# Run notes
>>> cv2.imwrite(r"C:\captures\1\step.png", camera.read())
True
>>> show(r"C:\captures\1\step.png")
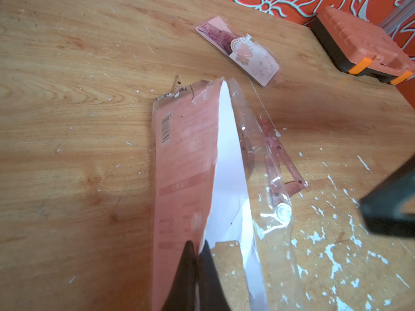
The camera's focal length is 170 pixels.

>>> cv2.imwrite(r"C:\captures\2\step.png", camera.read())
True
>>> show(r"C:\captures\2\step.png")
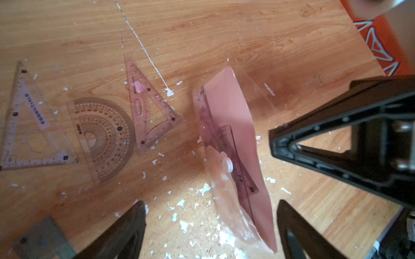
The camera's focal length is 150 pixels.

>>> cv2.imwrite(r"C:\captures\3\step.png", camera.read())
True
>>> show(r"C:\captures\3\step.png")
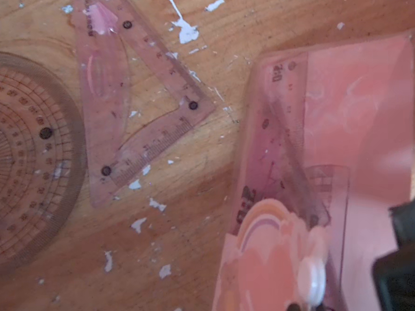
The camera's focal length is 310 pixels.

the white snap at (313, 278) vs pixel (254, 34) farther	Pixel (254, 34).
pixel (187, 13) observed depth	6.8 inches.
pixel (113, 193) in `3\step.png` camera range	6.4 inches.
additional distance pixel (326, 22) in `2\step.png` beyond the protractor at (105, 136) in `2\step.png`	7.7 inches.
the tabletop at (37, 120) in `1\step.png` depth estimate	6.0 inches.
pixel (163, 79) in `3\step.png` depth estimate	6.6 inches.
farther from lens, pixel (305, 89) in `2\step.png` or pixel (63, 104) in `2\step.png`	Pixel (305, 89) in `2\step.png`.
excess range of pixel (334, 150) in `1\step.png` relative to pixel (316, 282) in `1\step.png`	4.5 inches.
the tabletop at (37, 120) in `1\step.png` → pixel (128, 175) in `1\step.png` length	3.8 inches.
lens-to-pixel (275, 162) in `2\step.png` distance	9.0 inches.
